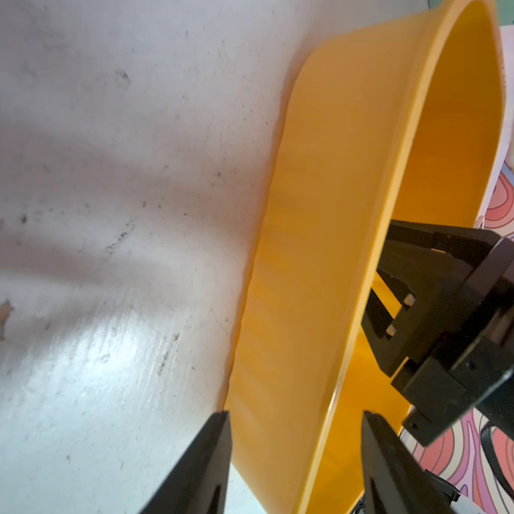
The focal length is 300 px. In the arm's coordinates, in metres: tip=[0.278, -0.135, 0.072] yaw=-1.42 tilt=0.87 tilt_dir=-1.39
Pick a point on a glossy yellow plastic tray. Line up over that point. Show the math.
Glossy yellow plastic tray: pixel (392, 123)
Going straight down, the gripper lands at: (187, 343)
Gap right in the image: about 0.045 m
Gap up in the image: about 0.083 m
Image right, in the arm's axes = (cos(yaw), sin(yaw)) = (cos(-1.42), sin(-1.42)) = (0.150, -0.989)
Image up, in the arm's axes = (-sin(yaw), cos(yaw)) = (0.989, 0.150)
Move = gap right * image right + gap up * image up = 0.045 * (0.150, -0.989) + 0.083 * (0.989, 0.150) = (0.089, -0.032) m
Target = tip + move = (0.278, -0.135) + (0.089, -0.032) = (0.367, -0.167) m
Distance to move = sqrt(0.089^2 + (-0.032)^2) = 0.095 m
Lined up already (within 0.02 m)? 0.095 >= 0.02, so no
